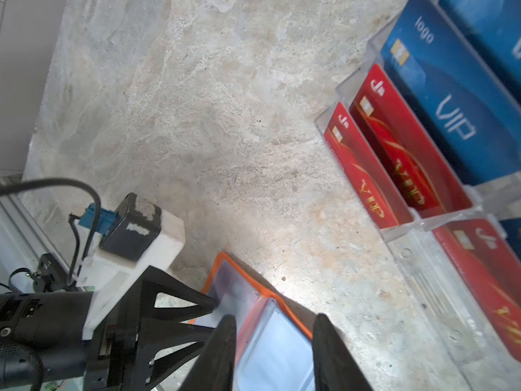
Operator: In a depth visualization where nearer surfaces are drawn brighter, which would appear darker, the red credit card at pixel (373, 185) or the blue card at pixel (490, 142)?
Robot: the red credit card
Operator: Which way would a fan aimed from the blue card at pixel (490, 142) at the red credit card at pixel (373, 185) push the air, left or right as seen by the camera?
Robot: left
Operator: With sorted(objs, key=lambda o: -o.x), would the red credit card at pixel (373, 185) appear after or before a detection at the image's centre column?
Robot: before
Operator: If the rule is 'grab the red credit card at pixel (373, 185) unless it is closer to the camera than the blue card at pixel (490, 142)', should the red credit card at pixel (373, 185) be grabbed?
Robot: yes
